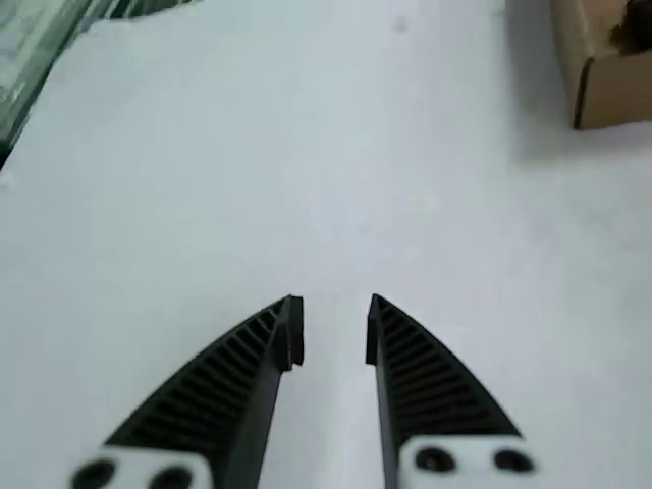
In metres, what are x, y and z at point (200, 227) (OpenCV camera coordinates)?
(-0.089, -0.011, 0.324)

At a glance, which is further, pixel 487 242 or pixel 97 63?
pixel 97 63

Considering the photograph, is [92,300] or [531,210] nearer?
[531,210]

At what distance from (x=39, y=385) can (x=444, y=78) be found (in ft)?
1.111

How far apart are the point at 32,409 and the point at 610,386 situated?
32.9cm

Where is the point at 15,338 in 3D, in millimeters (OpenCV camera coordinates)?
(-224, 69, 332)

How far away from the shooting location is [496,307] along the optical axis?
229 mm

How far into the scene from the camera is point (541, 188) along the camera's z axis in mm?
251

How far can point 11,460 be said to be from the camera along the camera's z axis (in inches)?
11.15

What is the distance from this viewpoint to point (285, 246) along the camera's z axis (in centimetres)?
29.1

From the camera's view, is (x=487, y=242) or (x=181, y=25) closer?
(x=487, y=242)

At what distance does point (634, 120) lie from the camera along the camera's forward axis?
0.827 feet

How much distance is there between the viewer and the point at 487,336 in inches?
8.79

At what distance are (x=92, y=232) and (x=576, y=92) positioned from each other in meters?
0.342

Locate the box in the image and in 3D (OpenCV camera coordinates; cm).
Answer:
(602, 82), at (14.1, -8.3, 23.6)

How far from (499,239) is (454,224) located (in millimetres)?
25

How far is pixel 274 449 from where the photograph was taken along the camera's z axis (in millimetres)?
232

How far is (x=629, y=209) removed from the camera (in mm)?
230
